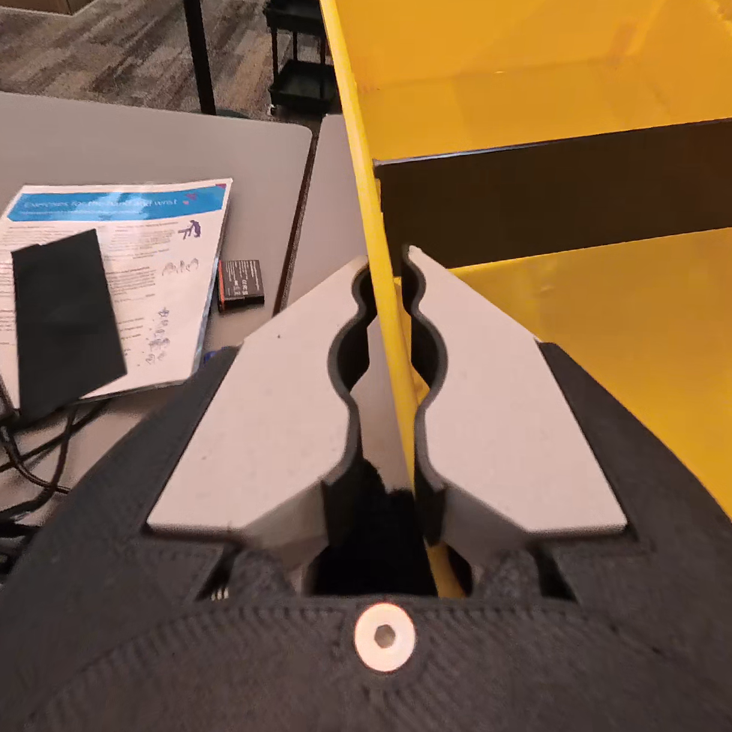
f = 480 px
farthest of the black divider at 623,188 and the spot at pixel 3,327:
the spot at pixel 3,327
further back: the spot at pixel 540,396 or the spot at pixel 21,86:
the spot at pixel 21,86
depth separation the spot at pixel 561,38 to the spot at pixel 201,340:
0.125 m
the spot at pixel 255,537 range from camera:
0.067 m
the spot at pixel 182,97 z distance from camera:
2.018 m
